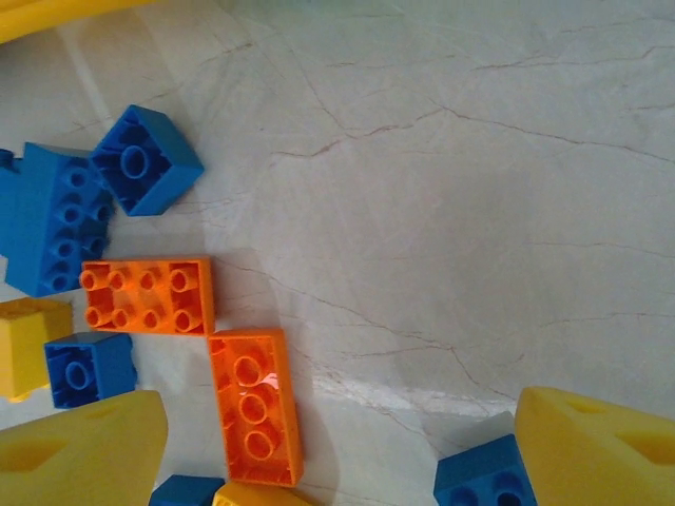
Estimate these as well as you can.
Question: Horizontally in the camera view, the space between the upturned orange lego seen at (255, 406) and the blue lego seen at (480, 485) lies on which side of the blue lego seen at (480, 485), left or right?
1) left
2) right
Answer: 1) left

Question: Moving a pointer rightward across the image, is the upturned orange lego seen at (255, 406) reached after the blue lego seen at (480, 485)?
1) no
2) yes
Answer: 1) no

